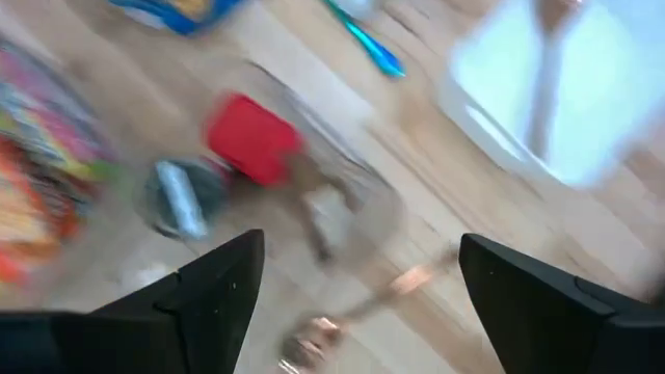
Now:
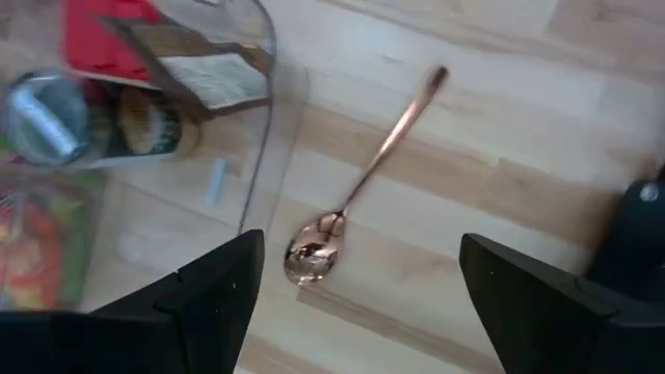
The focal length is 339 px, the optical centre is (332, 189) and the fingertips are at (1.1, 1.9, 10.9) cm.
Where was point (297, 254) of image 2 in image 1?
[296, 343]
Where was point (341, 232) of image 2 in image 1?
[338, 340]
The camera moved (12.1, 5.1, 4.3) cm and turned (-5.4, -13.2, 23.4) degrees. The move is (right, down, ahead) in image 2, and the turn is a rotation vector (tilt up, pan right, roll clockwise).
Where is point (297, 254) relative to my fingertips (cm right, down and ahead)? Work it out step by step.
Match in image 1: (296, 343)
Lens distortion: small
Without the rotation = (296, 343) rotated by (5.4, 13.2, -23.4) degrees = (429, 295)
Shift in x = 429 - 297 = 132 px
Pixels from centre = 429 - 332 = 97 px
Depth = (focal length × move right - pixels from centre × move ahead) / shift = (339 × 12.1 - 97 × 4.3) / 132 = (4101.9 - 417.1) / 132 = 3684.8 / 132 = 27.9 cm
Right of the camera = (x - centre x) × depth / focal length = (297 - 332) × 27.9 / 339 = -2.9 cm
Down from the camera = (y - centre y) × depth / focal length = (254 - 189) × 27.9 / 339 = 5.3 cm
From the fingertips = (right, down, depth) - fingertips = (-2.9, 5.3, 27.9) - (1.1, 1.9, 10.9) = (-4.0, 3.4, 17.0) cm
Between the fingers? no
